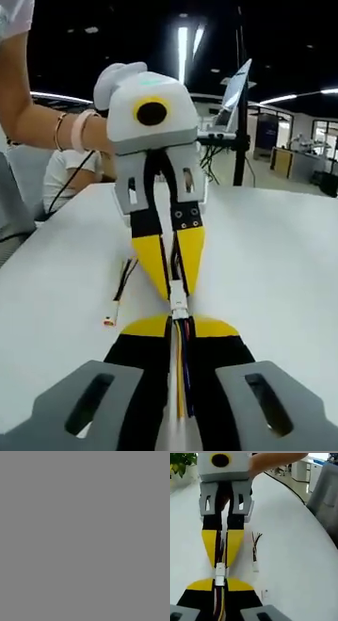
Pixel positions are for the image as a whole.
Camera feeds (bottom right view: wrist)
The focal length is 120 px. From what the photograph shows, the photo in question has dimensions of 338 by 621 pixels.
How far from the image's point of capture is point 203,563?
0.603 ft

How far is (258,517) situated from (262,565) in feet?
0.470

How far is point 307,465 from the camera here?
2935 millimetres

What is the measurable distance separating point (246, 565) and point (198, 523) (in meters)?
0.173

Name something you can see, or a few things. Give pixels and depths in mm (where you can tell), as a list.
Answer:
- spare wire lead [254,551]
- potted plant [174,458]: 382 mm
- white connector [219,573]: 121 mm

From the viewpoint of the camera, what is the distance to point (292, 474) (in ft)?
11.072

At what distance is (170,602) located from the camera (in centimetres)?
11.9

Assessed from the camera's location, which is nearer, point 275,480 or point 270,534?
point 270,534

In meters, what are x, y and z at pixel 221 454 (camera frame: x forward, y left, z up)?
(0.107, 0.033, 0.098)

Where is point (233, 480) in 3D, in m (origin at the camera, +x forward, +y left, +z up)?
(0.157, 0.027, 0.085)

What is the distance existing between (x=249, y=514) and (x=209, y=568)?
4.35 inches

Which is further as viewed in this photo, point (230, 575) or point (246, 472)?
point (230, 575)

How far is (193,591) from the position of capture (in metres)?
0.073

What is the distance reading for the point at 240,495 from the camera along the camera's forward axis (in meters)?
0.158

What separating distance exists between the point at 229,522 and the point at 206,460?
3.43 inches

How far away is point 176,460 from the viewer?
39.3cm

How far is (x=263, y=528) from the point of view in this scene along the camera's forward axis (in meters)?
0.263

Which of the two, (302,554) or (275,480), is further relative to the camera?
(275,480)
